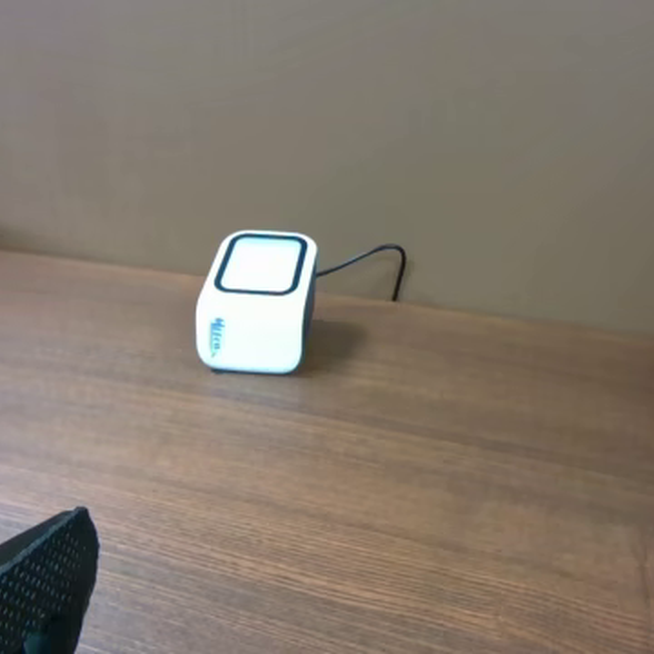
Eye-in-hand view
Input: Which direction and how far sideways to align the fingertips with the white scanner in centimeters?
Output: Left: 10.6 centimetres
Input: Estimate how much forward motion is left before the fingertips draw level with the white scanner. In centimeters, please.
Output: 37.1 centimetres
